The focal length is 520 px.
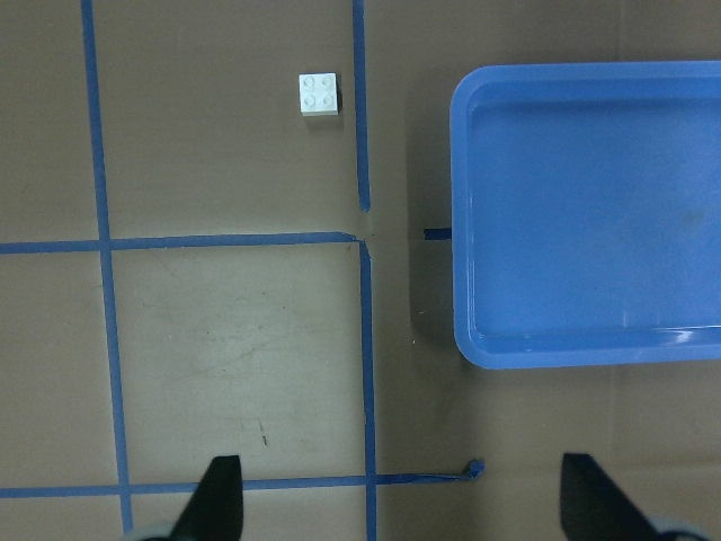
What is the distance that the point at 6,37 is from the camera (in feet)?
1.520

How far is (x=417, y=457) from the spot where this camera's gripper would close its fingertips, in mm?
378

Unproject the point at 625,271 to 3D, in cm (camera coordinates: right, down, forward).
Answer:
(25.0, -0.2, 49.8)

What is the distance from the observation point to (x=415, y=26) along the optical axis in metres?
0.471

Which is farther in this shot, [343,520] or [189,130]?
[343,520]

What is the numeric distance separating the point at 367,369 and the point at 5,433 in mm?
356

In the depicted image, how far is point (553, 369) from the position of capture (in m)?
0.509

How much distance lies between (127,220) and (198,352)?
0.457ft

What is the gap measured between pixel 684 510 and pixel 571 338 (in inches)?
8.72

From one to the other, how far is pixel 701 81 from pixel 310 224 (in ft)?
1.220

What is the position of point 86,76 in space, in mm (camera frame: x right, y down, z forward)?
(-249, -177, 469)

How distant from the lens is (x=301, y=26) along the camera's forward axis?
46.9 cm

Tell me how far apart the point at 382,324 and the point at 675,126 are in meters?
0.329

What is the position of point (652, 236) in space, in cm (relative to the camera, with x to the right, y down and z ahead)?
(27.4, -3.5, 49.5)

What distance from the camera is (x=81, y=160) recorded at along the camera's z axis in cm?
47.7

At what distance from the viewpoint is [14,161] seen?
0.475m

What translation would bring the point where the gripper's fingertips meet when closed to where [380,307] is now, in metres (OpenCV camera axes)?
(0.004, -0.025, 0.338)

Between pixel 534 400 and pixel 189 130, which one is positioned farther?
pixel 534 400

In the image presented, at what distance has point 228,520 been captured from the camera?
13.0cm

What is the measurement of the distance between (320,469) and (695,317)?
15.51 inches

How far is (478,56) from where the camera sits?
475 mm

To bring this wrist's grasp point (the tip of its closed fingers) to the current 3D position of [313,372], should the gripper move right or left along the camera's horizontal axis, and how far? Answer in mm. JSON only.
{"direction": "left", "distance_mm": 60}

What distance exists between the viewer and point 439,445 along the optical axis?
1.688ft

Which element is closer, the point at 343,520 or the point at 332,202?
the point at 332,202

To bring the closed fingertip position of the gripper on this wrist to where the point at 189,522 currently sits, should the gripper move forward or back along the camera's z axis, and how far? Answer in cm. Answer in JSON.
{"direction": "back", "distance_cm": 4.9}
